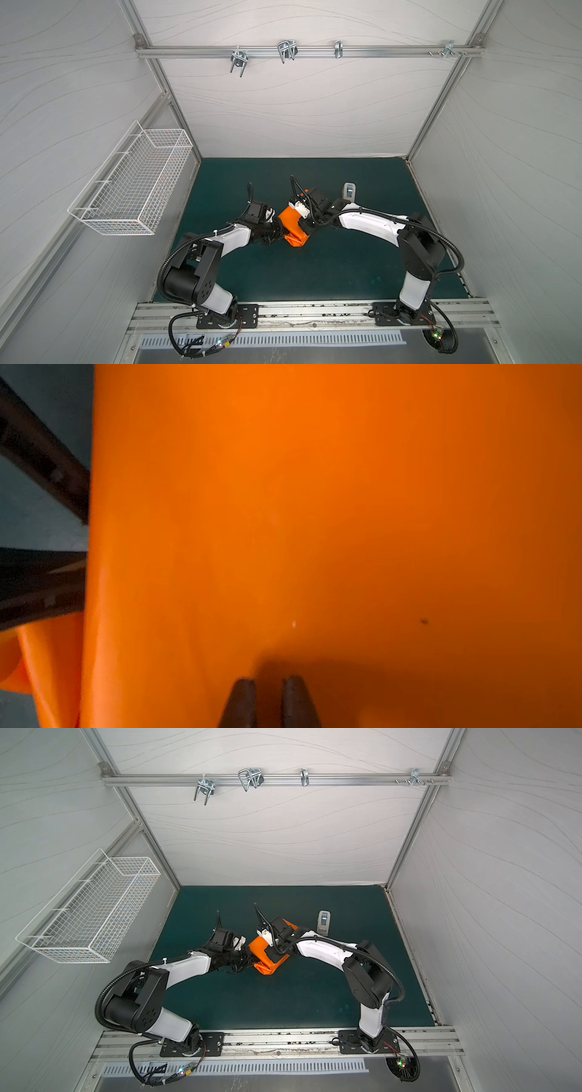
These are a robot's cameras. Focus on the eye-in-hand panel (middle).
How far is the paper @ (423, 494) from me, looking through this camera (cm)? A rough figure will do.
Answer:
11 centimeters
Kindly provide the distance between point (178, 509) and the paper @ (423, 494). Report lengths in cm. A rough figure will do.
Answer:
6 centimeters
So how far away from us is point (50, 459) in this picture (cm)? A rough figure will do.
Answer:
10 centimeters
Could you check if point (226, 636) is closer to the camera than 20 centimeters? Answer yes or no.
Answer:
yes
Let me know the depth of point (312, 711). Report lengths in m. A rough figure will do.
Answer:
0.09 meters
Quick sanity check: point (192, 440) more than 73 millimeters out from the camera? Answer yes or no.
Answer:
yes
